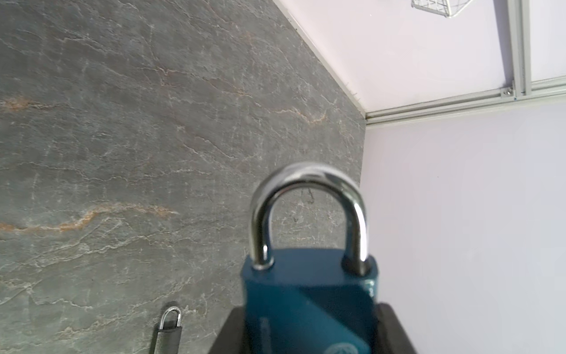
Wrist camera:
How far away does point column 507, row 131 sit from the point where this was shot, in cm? 68 centimeters.
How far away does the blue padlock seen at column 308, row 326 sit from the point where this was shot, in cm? 8 centimeters.
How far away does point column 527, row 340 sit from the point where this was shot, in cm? 57 centimeters.
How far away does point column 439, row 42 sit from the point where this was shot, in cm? 61 centimeters.
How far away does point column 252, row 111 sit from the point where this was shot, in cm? 50 centimeters.
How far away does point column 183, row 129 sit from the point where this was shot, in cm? 40 centimeters.
